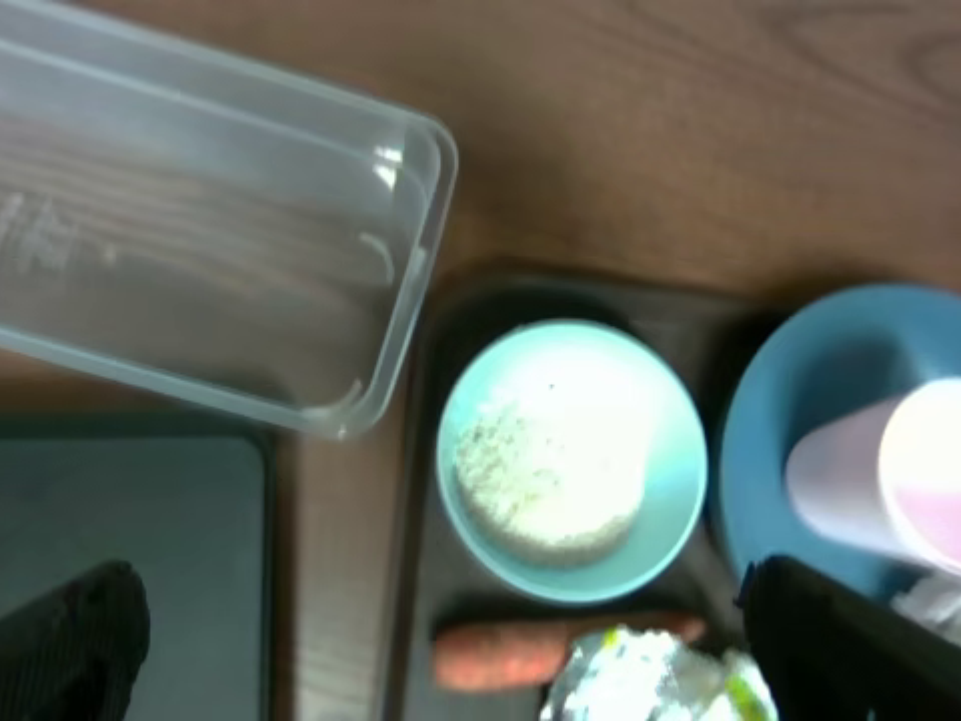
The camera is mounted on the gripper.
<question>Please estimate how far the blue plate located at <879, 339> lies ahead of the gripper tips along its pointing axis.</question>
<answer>Roughly 24.8 cm.</answer>
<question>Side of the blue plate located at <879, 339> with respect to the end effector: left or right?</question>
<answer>Right.</answer>
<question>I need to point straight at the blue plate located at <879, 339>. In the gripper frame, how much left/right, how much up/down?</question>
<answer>23.6 cm to the right, 7.0 cm down.</answer>
